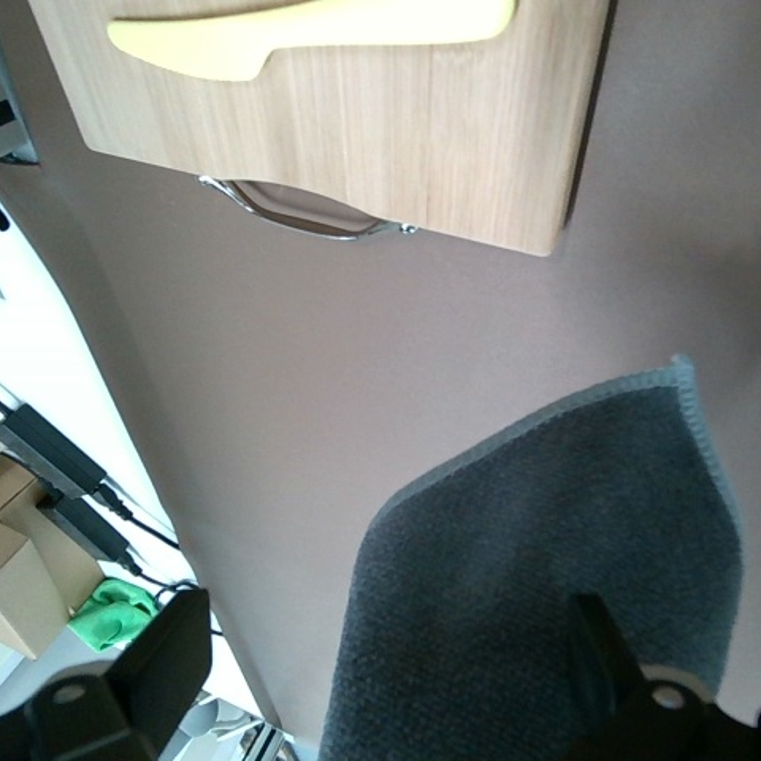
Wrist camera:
how much sideways and how much vertical for the gripper to target the dark grey cloth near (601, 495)
[A] left by 5.6 cm, then down by 2.9 cm
[B] left by 5.6 cm, then up by 2.9 cm
[C] right by 5.6 cm, then down by 2.9 cm
[D] right by 5.6 cm, then up by 2.9 cm
Answer:
[D]
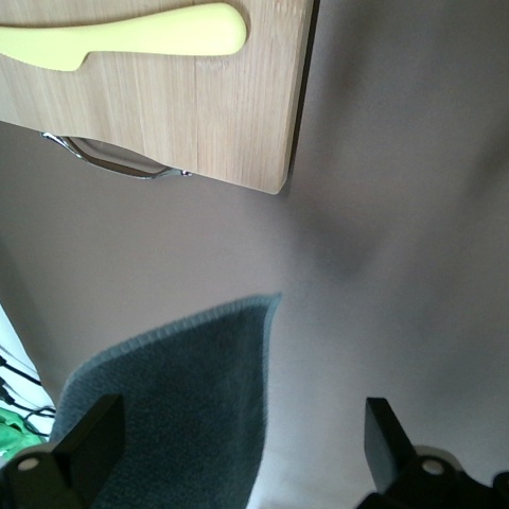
how much sideways and how much vertical for the gripper to target the dark grey cloth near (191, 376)
[A] left by 2.5 cm, then up by 0.6 cm
[B] right by 2.5 cm, then up by 0.6 cm
Answer:
[A]
